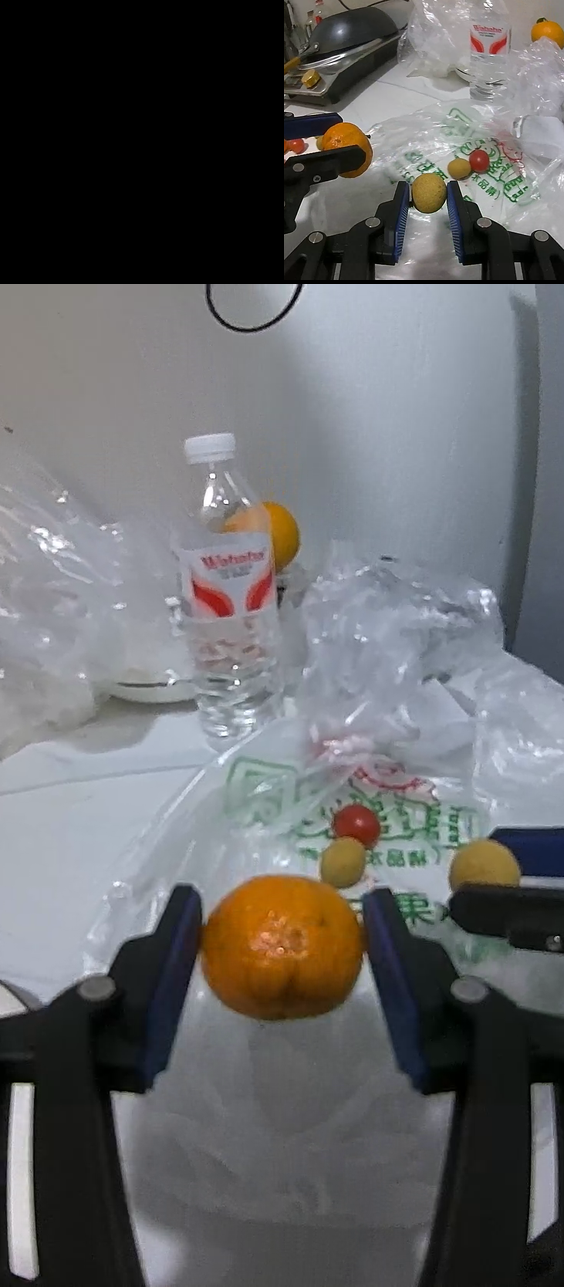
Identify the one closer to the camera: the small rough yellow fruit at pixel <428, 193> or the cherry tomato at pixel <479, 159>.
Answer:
small rough yellow fruit
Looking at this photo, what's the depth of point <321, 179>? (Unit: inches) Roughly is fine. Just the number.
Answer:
4
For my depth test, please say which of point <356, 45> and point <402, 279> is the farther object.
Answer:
point <356, 45>
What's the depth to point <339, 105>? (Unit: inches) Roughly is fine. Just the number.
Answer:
16
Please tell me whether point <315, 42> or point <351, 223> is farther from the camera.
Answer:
point <315, 42>
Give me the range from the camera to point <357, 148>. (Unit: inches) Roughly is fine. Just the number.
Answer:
5
